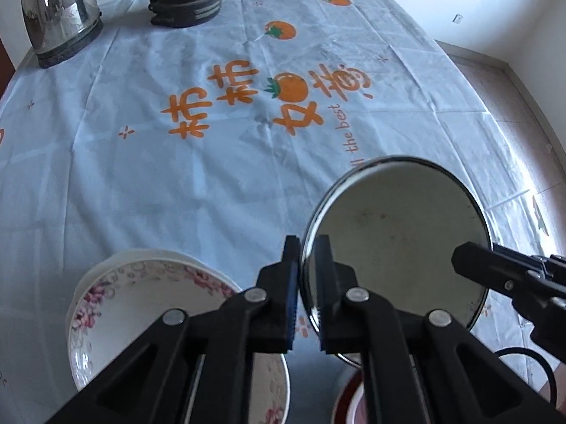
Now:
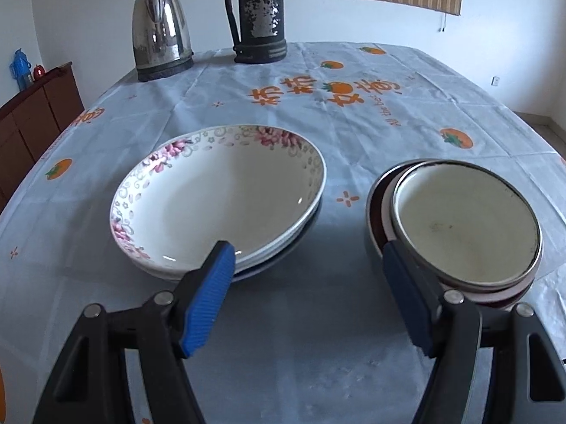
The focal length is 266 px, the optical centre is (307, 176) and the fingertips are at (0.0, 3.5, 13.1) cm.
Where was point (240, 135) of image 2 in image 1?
[165, 270]
